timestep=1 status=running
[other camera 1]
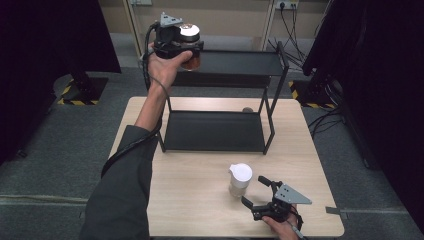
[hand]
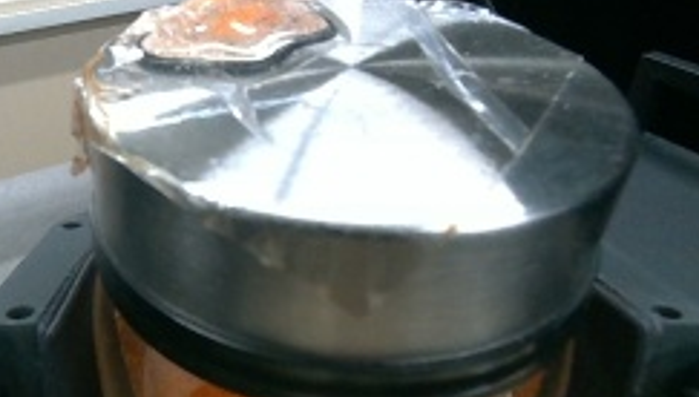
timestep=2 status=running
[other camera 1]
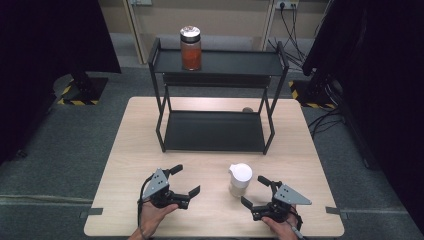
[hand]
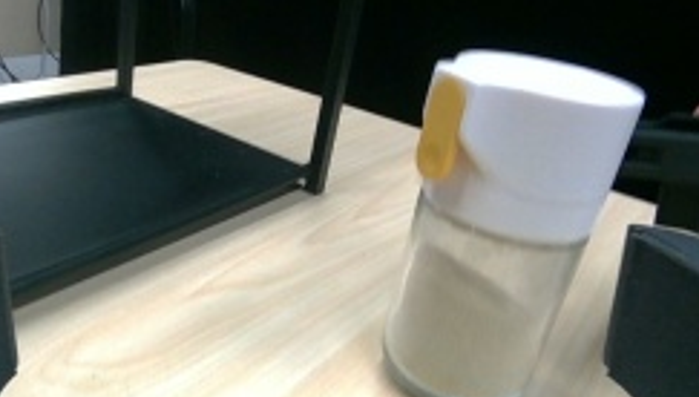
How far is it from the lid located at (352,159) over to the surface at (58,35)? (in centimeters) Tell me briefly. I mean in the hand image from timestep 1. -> Around 145.9 centimetres.
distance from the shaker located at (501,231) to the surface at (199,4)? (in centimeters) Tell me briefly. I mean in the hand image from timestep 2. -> Close to 131.9 centimetres.
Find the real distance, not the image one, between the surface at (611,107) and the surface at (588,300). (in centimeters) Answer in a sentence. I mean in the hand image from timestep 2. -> My estimate is 18.2 centimetres.
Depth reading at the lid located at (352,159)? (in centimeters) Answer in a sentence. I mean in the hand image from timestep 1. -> The lid located at (352,159) sits about 5.9 centimetres away.
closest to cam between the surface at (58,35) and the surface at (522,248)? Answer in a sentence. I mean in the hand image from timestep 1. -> The surface at (522,248) is nearer the lens.
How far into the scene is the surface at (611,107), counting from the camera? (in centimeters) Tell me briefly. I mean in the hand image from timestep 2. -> About 18.5 centimetres from the camera.
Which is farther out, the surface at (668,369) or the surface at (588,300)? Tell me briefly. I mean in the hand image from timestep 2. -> The surface at (588,300), I'd say.
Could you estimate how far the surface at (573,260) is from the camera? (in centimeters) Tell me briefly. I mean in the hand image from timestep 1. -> Roughly 6.5 centimetres.
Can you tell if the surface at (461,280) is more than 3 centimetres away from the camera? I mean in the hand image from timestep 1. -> yes
